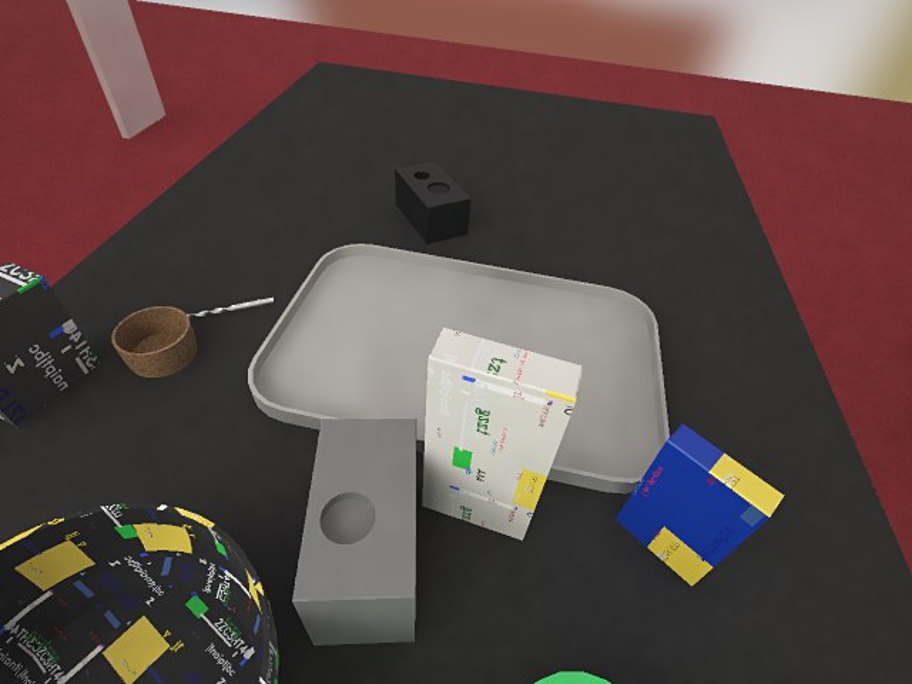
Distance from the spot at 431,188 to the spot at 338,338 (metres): 0.185
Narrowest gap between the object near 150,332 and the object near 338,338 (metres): 0.047
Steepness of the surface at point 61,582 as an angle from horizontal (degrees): 73
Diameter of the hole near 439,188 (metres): 0.022
